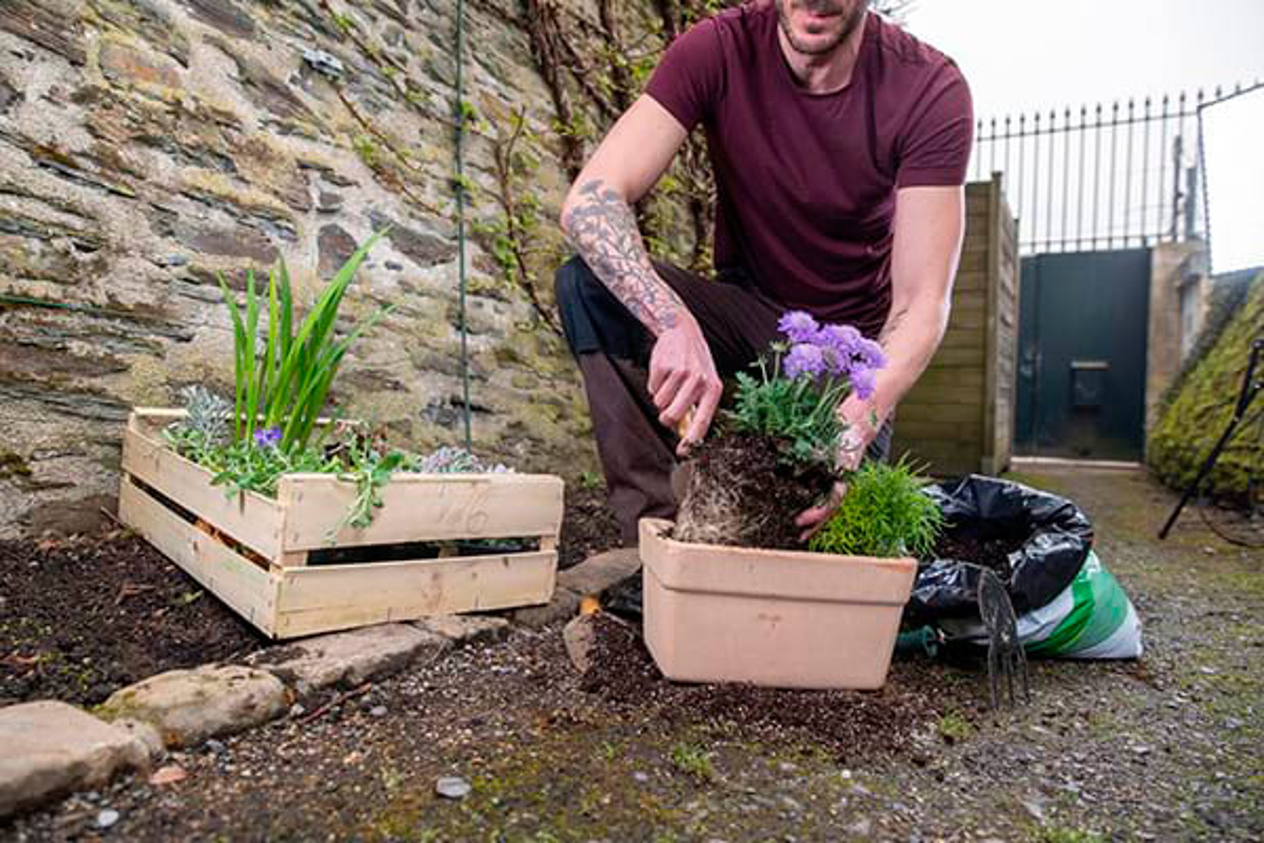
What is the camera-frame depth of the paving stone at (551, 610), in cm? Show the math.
Edge pixels: (515, 626), (579, 594)
Real span parallel to the image plane ≈ 16.8 cm
Span in pixels = √((579 − 515)² + (626 − 594)²) = 72 px
Focal length ≈ 770 px
Distance from the camera = focal length × real span ÷ span in pixels = 770 × 16.8 ÷ 72 = 179.7 cm
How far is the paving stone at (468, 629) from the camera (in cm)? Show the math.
Edge pixels: (415, 626), (509, 626)
Real span parallel to the image plane ≈ 19.8 cm
Span in pixels = 509 − 415 = 94 px
Distance from the camera = focal length × real span ÷ span in pixels = 770 × 19.8 ÷ 94 = 162.2 cm
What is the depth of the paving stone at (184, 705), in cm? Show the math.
Edge pixels: (112, 717), (268, 671)
Real span parallel to the image plane ≈ 24.2 cm
Span in pixels = √((268 − 112)² + (717 − 671)²) = 163 px
Distance from the camera = focal length × real span ÷ span in pixels = 770 × 24.2 ÷ 163 = 114.3 cm
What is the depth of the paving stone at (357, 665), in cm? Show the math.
Edge pixels: (273, 675), (439, 636)
Real span parallel to the image plane ≈ 30.6 cm
Span in pixels = √((439 − 273)² + (675 − 636)²) = 171 px
Distance from the camera = focal length × real span ÷ span in pixels = 770 × 30.6 ÷ 171 = 137.8 cm
